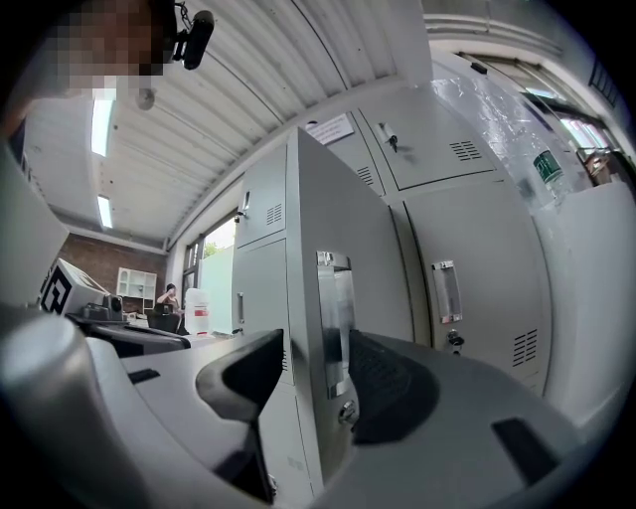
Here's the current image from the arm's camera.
Prompt: What depth would a depth sensor at the camera report for the spot at pixel x=340, y=302?
Response: 11.0 cm

Prompt: What depth would a depth sensor at the camera report for the metal handle @ x=333, y=317?
Response: 10.4 cm

Prompt: What depth would a depth sensor at the camera report for the spot at pixel x=324, y=136?
Response: 45.2 cm

